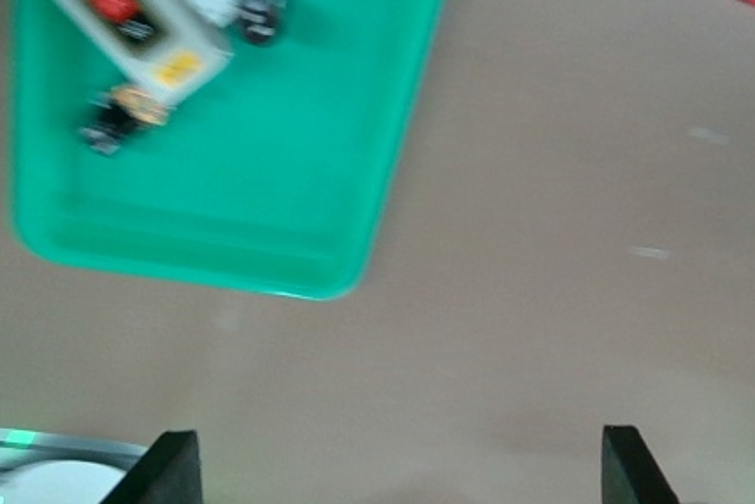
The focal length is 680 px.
Which way should the end effector shift to line up with the green tray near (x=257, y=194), left or right? Format: JSON
Answer:
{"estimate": "left"}
Distance the end effector must still advance to come level with the green tray? [m] Format: JSON
Answer:
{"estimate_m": 0.399}
How far vertically does the green tray sit from the gripper's forward line, in the gripper's own frame? [m] Format: JSON Use signs: + is up.
Answer:
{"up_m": 0.018}
